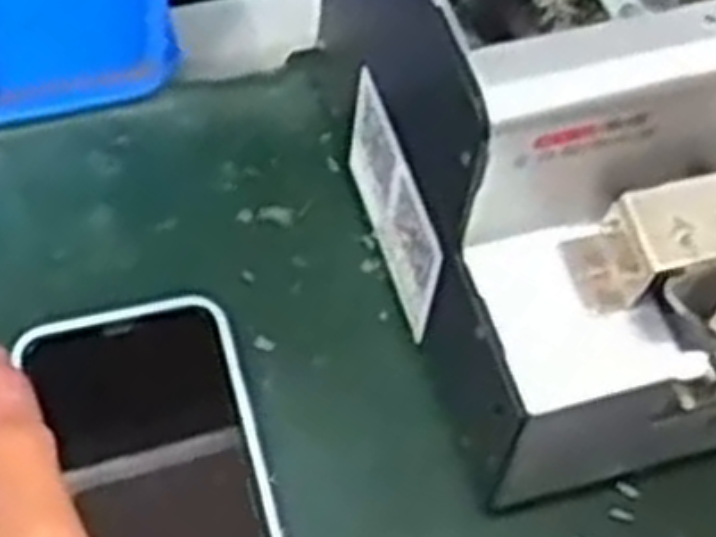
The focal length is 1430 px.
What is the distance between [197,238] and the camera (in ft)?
1.672

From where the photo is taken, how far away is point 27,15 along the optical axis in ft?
1.539

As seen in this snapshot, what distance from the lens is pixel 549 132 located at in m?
0.382

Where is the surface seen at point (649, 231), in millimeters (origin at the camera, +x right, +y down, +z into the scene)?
(80, -11, 400)

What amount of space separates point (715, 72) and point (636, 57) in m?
0.023

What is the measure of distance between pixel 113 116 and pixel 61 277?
0.205ft

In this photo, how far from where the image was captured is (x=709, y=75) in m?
0.391

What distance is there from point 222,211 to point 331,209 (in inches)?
1.56

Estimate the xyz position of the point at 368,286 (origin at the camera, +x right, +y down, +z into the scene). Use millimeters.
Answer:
(4, 6, 507)

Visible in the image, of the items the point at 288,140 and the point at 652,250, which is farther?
the point at 288,140

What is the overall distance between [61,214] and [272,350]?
9.2cm

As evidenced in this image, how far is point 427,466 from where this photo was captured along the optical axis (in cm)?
47.5

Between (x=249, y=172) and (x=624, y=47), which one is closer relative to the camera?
(x=624, y=47)

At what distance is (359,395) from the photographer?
487mm

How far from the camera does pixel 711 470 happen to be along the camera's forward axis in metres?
0.485

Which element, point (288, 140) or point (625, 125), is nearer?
point (625, 125)

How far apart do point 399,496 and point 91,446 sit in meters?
0.495

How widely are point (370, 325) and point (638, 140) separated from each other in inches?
5.35

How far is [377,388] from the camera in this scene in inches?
19.23

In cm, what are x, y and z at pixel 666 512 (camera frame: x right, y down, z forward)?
(9.9, 7.8, 47.8)

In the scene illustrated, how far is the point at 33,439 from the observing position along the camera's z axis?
0.413m
